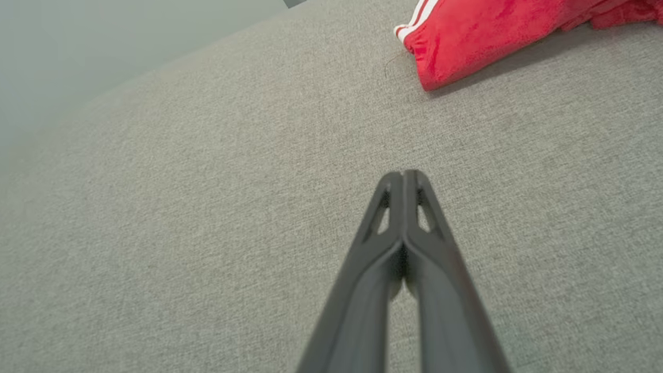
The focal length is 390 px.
[request] Which one is more distant from the lens: the surface at column 66, row 23 or the surface at column 96, row 131?
[reply] The surface at column 66, row 23.
[request] checking depth order, the surface at column 580, row 23 or the surface at column 659, row 267 nearer the camera?
[reply] The surface at column 659, row 267.
[request] Is the surface at column 418, row 103 located more distant from the camera compared to the surface at column 640, row 244? Write 1 for yes and 0 for no.
[reply] 1
[request] Depth to the surface at column 532, row 5, please. I need it in centimetres. Round it.
[reply] 18 cm.
